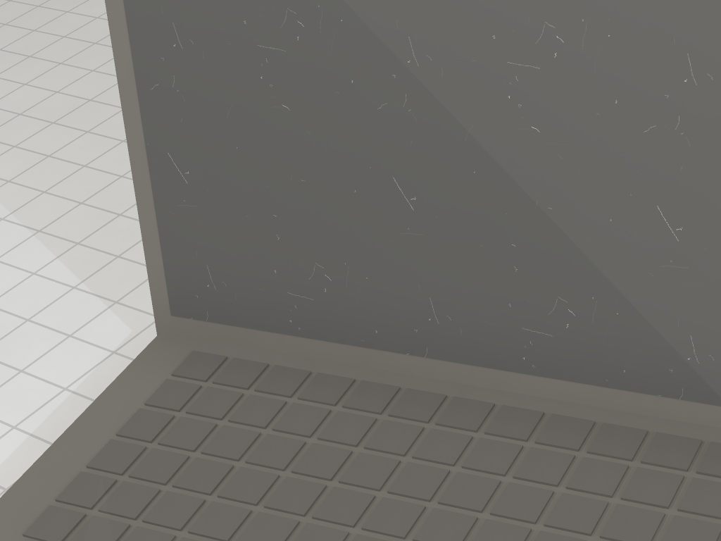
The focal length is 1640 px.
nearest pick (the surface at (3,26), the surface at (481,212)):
The surface at (481,212).
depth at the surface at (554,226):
55.2 centimeters.
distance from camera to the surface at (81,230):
77.0 centimeters.
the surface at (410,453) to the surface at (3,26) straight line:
54.1 centimeters.
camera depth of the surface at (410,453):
56.9 centimeters.
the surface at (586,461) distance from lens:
54.7 centimeters.
